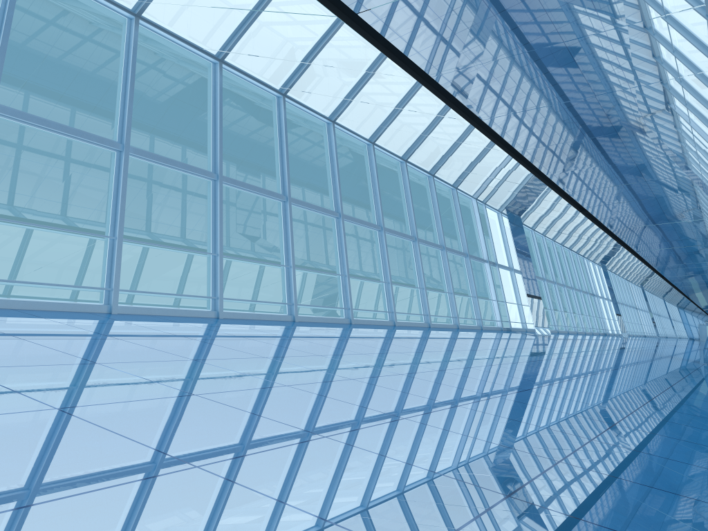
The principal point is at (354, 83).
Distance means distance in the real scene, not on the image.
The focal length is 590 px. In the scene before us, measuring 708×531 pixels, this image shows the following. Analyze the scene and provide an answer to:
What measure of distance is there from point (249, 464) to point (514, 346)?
459 inches

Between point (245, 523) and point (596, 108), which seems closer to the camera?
point (245, 523)

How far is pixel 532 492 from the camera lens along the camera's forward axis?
2.75 meters

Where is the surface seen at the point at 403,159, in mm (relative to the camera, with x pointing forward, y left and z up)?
(17309, -1462, -2256)

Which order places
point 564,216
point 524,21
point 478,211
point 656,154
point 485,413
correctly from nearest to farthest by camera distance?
point 485,413 < point 524,21 < point 656,154 < point 564,216 < point 478,211

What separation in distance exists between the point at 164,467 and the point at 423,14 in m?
4.91

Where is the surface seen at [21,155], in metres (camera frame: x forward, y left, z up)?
(56.37, 31.99, -7.01)

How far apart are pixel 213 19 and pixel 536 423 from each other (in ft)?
20.4

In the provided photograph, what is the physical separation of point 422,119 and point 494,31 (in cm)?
406

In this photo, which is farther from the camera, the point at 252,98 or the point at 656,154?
the point at 252,98

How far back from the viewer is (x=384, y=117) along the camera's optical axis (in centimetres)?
1171

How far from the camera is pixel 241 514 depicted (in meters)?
2.02

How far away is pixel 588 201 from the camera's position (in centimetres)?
1501

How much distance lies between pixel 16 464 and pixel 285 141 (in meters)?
10.2

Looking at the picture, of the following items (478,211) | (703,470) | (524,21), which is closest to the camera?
(703,470)

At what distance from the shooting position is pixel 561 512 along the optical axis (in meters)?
2.53

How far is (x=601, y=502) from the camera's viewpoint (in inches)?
109

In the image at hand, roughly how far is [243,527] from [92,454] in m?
0.84

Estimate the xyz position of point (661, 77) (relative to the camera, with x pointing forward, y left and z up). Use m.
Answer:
(8.12, -4.26, 0.08)

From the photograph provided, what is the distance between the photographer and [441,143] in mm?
12514

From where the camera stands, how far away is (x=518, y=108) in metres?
9.03

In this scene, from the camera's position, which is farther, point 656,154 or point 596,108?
point 656,154

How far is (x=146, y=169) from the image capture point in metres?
53.5
